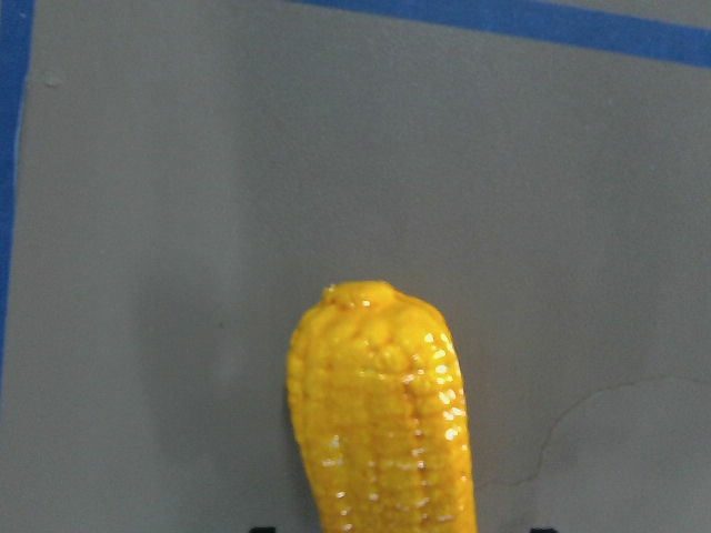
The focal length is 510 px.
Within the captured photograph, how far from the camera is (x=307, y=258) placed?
0.155 metres

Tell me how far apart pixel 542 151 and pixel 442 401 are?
77mm

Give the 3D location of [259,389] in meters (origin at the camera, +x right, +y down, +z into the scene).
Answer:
(-0.030, 0.039, 0.161)

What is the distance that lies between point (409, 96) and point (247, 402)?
105 millimetres

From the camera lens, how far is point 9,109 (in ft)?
0.496

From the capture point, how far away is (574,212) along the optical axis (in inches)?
5.94

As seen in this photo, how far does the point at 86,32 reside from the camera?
0.485 ft

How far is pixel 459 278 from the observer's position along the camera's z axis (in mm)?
154

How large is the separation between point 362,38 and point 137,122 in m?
0.070

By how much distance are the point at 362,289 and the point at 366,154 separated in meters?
0.040

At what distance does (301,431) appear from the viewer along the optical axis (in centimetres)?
13.9

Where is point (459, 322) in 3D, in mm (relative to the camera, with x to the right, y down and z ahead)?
(32, 18, 156)

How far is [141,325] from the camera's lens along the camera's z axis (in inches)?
6.26

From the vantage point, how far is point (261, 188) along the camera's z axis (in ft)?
0.501

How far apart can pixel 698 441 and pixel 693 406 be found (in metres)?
0.011

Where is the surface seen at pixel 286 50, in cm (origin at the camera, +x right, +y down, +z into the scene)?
(-2.0, -6.2, 14.7)

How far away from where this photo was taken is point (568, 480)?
0.162 meters

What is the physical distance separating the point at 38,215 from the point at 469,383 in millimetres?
141
